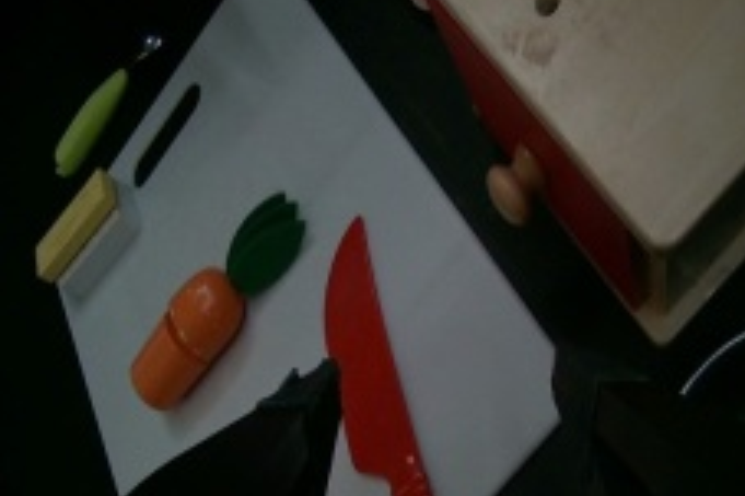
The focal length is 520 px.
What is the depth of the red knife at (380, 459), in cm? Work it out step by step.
Physical size ~ 3.5 cm
Edge pixels: (356, 466), (417, 450)
Size in the image = sqrt((417 - 356)**2 + (466 - 450)**2) = 63 px
Depth = focal length * physical size / size in the image = 520 * 3.5 / 63 = 28.9 cm
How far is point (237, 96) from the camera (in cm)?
38.1
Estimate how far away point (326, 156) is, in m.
0.33
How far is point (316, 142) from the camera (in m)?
0.34
